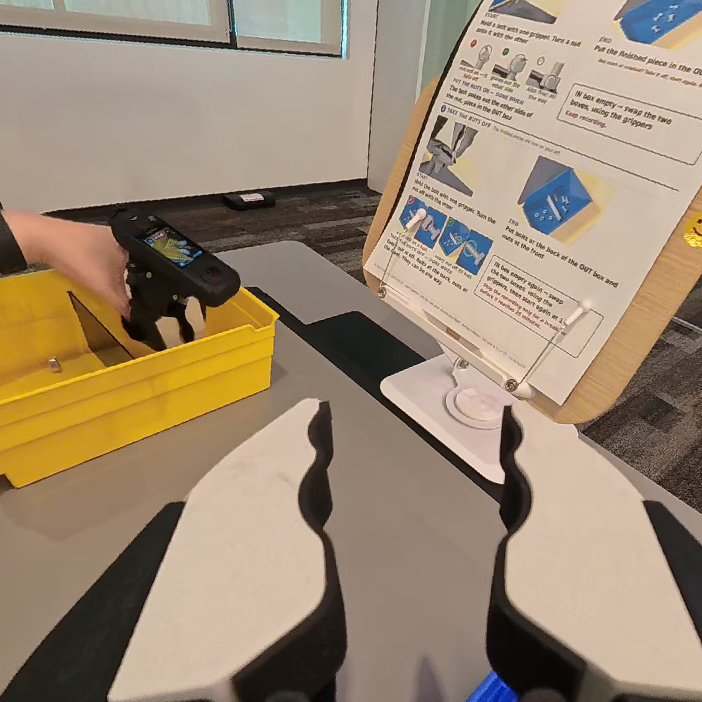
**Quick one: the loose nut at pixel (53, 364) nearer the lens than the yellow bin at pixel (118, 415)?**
no

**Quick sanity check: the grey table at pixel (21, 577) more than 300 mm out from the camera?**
yes

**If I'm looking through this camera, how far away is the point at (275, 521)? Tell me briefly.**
Depth: 87 mm.

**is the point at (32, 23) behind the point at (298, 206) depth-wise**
no

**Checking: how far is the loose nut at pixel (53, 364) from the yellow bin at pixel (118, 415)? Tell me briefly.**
About 166 mm.

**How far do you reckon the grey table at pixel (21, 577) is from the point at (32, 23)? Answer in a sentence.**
I get 2875 mm.

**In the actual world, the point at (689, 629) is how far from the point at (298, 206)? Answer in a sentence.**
I'd say 3517 mm.

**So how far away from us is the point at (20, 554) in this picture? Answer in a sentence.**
The camera is 434 mm from the point at (20, 554).

